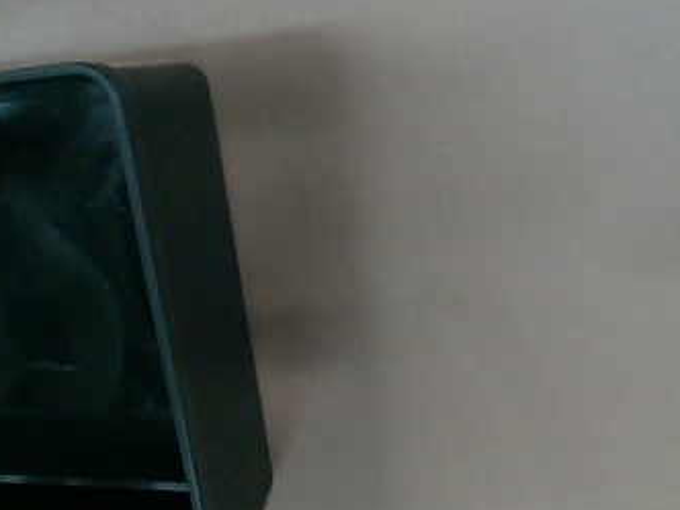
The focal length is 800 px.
Out of the surface at (668, 68) and the surface at (85, 451), closest to the camera is the surface at (668, 68).
Out of the surface at (123, 400) and the surface at (470, 177), closest to the camera is the surface at (470, 177).
The vector from the surface at (123, 400) to the surface at (44, 293) has a length of 2.6 inches.
From the viewpoint of this photo, the surface at (496, 463) is 15.0 inches away.
Measured from the camera, the surface at (44, 293) is 15.1 inches away.
The distance from the camera to the surface at (449, 418) comes out to 14.9 inches.
A string stretched from the surface at (449, 418) to the surface at (668, 68) would measure 7.1 inches.
